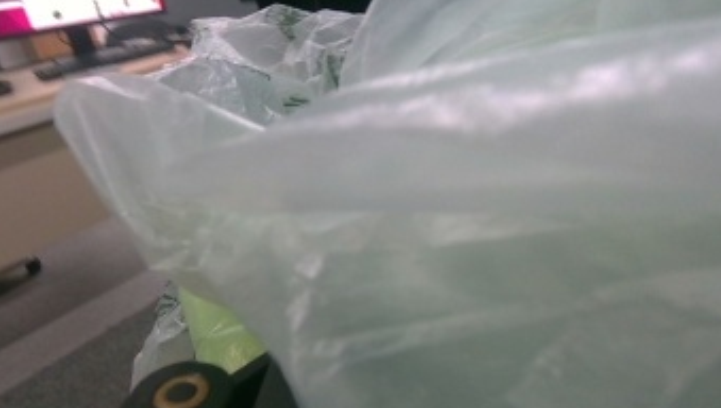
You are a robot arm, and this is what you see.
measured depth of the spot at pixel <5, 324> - 1.6 meters
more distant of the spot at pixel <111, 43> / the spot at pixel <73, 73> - The spot at pixel <111, 43>
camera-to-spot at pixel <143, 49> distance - 1.6 meters
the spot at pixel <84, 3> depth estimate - 1.6 meters
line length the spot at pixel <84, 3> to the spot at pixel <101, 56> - 0.2 meters
